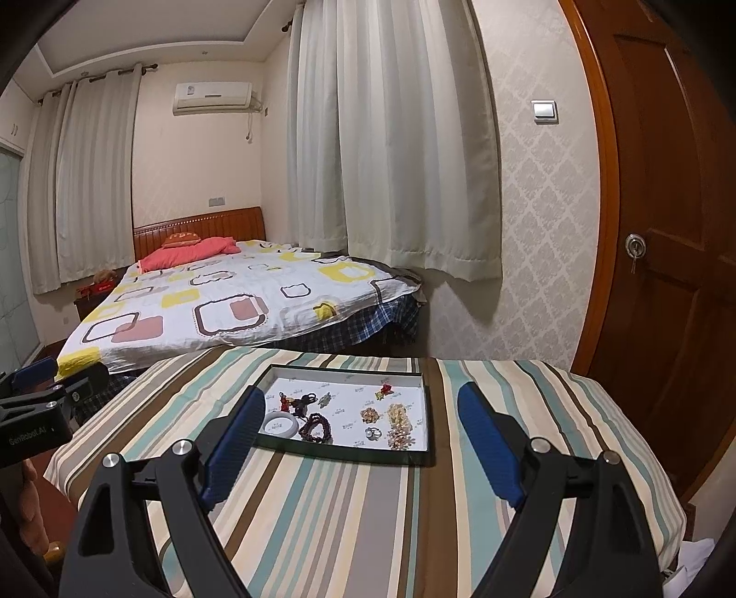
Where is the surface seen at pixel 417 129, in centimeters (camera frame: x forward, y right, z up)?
(93.9, 23.4, 74.9)

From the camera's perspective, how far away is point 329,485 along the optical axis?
0.348m

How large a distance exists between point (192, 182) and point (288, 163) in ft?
4.187

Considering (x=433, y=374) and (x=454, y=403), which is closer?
(x=454, y=403)

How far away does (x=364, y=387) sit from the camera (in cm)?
57.0

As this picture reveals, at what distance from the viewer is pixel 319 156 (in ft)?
4.533

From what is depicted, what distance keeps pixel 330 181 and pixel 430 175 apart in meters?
0.656

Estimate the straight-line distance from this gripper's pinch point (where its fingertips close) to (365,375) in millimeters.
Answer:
452

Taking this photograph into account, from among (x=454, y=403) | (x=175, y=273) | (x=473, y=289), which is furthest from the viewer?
(x=175, y=273)

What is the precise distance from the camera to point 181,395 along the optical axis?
1.711ft

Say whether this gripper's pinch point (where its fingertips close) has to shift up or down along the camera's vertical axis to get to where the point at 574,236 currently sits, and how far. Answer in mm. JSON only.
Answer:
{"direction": "up", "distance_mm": 280}

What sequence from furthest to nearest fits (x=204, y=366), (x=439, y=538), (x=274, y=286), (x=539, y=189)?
(x=274, y=286) → (x=539, y=189) → (x=204, y=366) → (x=439, y=538)

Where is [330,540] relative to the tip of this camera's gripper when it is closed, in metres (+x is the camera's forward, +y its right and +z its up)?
(0.133, -0.037, -0.238)

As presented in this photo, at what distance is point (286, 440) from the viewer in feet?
1.285

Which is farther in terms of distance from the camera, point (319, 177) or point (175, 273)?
point (175, 273)

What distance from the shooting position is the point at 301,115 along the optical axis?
149.0 cm

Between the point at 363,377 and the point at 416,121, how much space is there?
100.2 centimetres

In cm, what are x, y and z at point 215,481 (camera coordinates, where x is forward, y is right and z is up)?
(6.7, -4.4, -5.0)

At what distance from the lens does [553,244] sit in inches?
28.52

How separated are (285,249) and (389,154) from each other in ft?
4.111

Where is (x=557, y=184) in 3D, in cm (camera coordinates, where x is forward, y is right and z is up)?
(64.7, 61.4, 40.8)

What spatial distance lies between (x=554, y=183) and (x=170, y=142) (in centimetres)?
305.6

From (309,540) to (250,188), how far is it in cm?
308.4

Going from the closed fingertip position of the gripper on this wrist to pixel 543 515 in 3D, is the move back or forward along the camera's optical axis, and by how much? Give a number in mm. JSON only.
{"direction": "back", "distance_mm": 83}

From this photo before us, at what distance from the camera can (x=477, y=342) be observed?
1.068 metres

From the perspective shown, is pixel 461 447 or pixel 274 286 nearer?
pixel 461 447

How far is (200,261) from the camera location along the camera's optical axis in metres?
1.952
